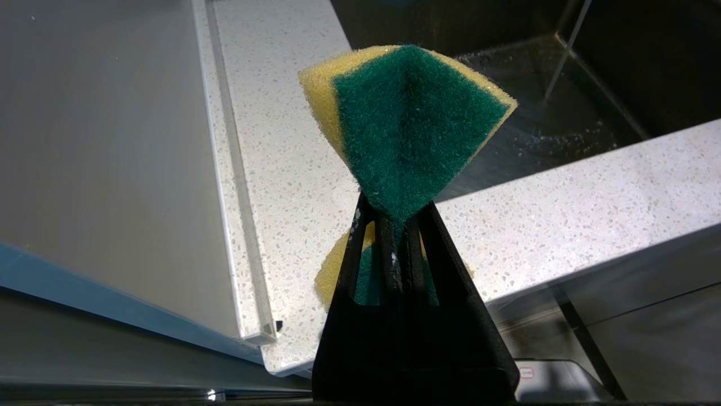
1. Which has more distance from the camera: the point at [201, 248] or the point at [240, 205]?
The point at [240, 205].
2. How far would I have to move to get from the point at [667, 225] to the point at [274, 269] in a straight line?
35.1 cm.
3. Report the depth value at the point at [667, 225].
32.3 cm.
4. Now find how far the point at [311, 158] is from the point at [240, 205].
9.3 cm.
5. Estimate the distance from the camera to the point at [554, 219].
32.8 cm.
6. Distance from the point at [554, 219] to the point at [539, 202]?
1.9 cm.
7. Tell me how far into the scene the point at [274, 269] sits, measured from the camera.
31.6 cm.
